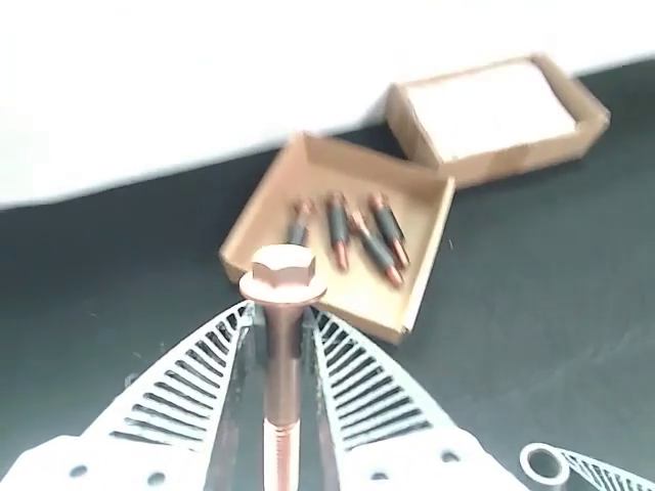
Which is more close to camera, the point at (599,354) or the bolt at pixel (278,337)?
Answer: The bolt at pixel (278,337)
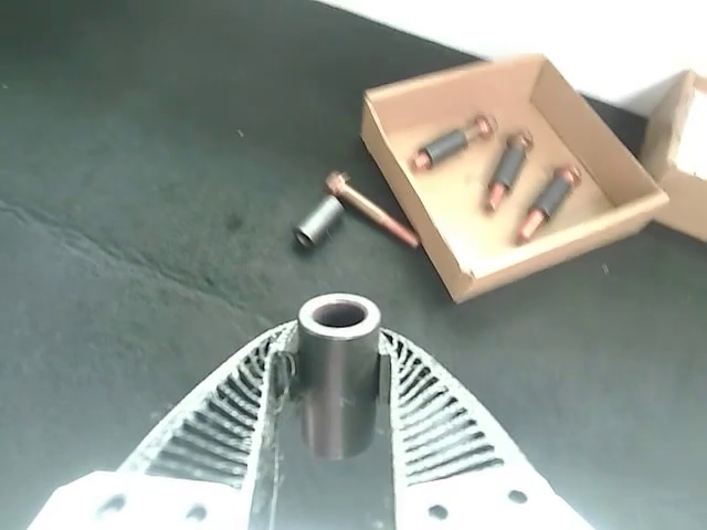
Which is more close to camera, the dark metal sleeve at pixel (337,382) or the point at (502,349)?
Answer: The dark metal sleeve at pixel (337,382)
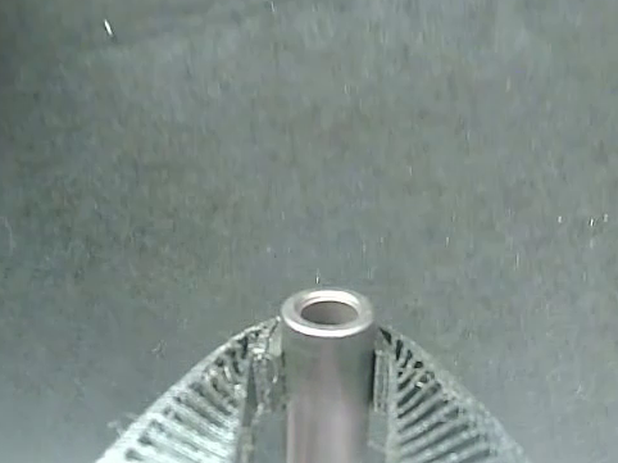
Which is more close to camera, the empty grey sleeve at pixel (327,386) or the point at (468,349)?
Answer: The empty grey sleeve at pixel (327,386)
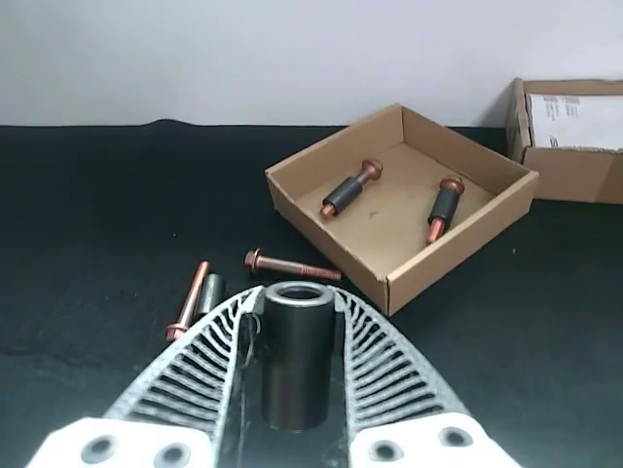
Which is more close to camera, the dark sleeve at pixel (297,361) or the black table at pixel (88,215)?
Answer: The dark sleeve
